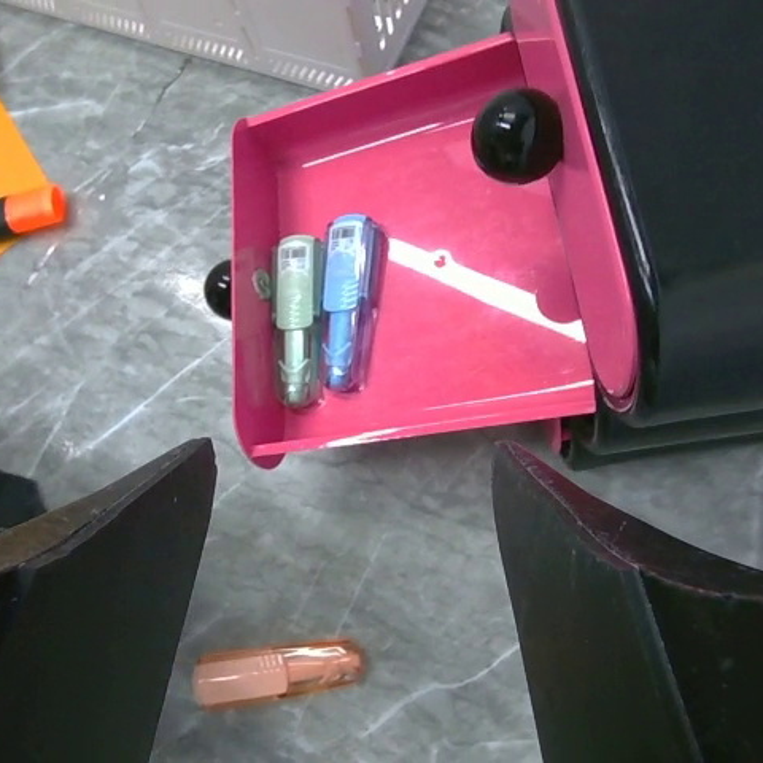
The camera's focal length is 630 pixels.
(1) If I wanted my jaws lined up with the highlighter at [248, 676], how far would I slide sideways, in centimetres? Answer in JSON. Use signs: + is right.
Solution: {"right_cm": -5.5}
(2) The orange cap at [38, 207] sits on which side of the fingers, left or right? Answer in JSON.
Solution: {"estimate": "left"}
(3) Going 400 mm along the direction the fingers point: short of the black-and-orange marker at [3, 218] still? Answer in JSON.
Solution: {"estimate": false}
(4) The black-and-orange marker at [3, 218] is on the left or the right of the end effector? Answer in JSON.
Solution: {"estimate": "left"}
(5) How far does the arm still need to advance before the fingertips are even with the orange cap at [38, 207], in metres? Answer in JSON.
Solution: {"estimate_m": 0.256}
